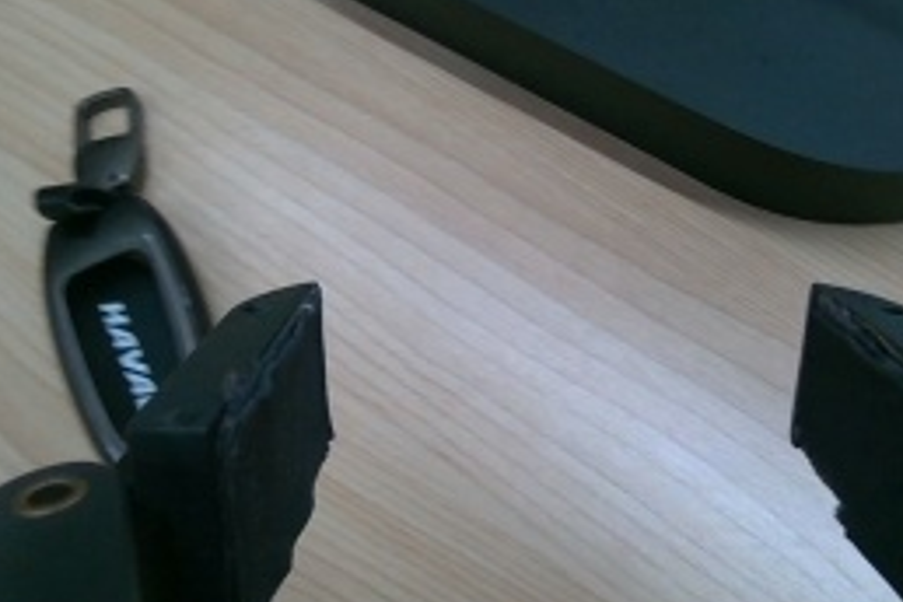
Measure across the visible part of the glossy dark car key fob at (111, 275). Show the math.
True size ≈ 3.8 cm
Edge pixels: (47, 296), (184, 252)
Size in pixels = √((184 − 47)² + (296 − 252)²) = 144 px
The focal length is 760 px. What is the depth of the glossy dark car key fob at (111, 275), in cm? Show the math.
Depth = focal length × true size ÷ size in pixels = 760 × 3.8 ÷ 144 = 20.1 cm
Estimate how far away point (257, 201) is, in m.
0.235
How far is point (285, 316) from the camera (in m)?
0.089
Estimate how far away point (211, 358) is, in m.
0.080
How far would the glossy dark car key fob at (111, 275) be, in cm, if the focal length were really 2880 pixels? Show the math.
Depth = focal length × true size ÷ size in pixels = 2880 × 3.8 ÷ 144 = 76.0 cm
